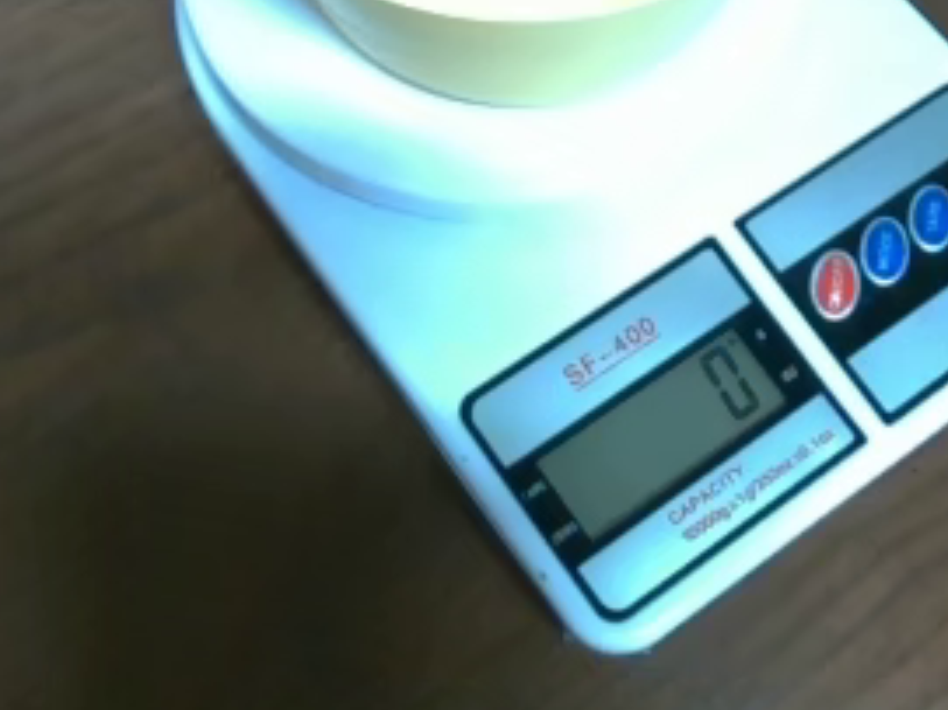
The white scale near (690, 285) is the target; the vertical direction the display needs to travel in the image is up.
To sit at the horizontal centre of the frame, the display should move left.
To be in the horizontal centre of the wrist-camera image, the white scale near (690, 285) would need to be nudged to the left.
